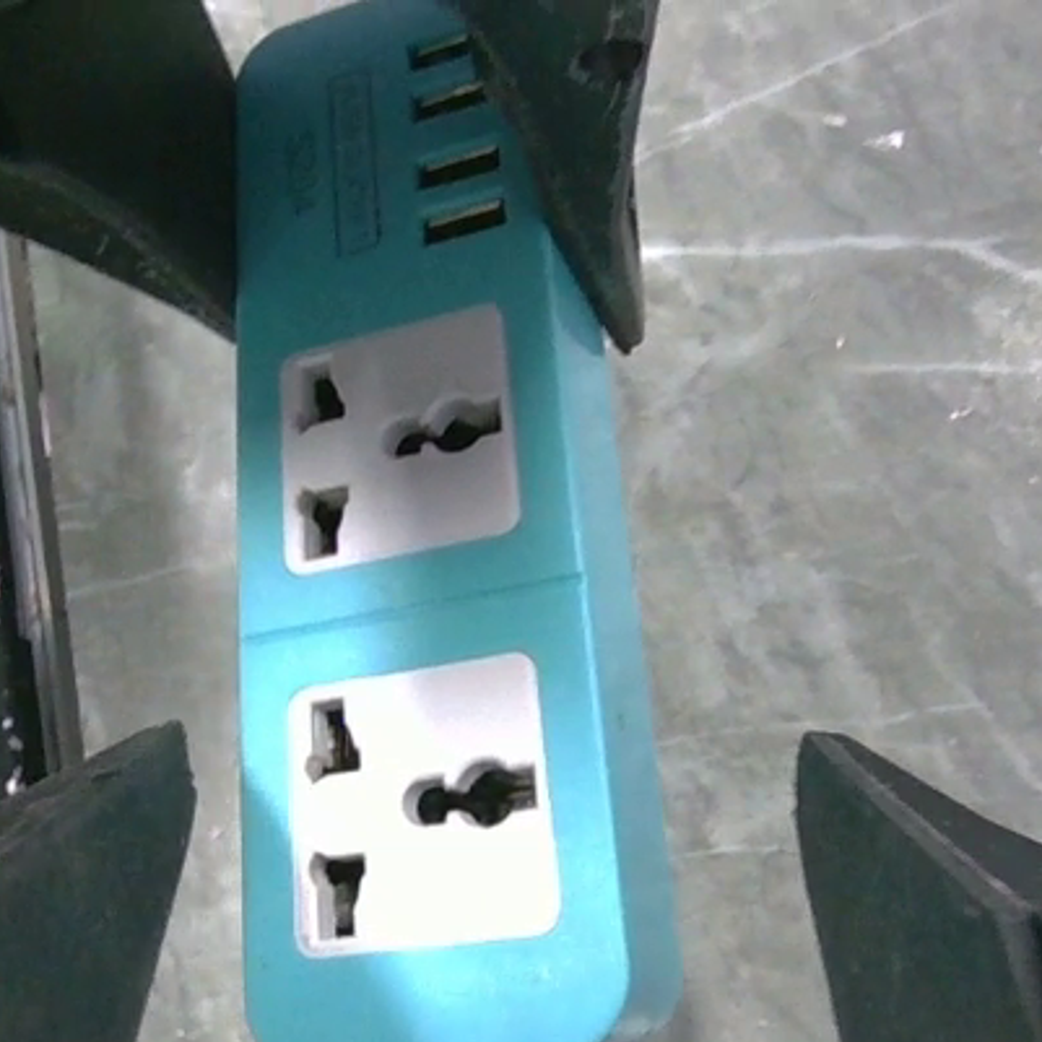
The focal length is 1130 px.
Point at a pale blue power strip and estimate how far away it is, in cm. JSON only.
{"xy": [398, 240], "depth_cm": 16.1}
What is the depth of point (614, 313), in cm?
17.6
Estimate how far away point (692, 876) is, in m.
0.222
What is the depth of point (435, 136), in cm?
16.4
